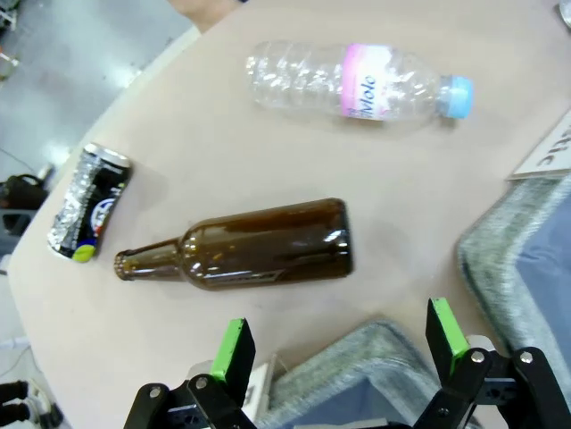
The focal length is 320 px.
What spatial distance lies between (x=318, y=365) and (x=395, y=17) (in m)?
0.302

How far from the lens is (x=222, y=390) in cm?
9.2

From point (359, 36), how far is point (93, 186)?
10.96 inches

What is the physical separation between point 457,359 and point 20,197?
213.5cm

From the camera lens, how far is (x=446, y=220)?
221mm

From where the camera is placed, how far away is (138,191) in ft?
0.929

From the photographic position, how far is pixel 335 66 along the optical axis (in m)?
0.197

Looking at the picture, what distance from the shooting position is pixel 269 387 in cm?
20.9

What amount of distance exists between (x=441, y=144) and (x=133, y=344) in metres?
0.323

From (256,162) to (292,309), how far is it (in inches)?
4.77

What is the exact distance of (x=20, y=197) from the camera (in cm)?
141.8

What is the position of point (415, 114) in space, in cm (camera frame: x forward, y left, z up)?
(19.6, -8.3, 7.8)

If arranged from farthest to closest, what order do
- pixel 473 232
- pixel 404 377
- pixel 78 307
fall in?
pixel 78 307
pixel 473 232
pixel 404 377

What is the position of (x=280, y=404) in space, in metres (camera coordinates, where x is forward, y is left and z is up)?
(0.165, 0.006, -0.098)

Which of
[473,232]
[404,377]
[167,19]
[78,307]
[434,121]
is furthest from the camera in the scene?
[167,19]

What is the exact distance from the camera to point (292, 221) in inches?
7.76

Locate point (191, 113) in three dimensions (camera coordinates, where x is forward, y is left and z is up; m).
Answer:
(0.279, 0.094, 0.110)

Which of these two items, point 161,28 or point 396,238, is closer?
point 396,238

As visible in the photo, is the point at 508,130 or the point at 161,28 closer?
the point at 508,130

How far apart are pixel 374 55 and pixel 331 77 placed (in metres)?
0.033

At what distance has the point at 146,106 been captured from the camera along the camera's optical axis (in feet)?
0.965

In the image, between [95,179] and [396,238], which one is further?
[95,179]

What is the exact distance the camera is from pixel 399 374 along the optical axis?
0.144m
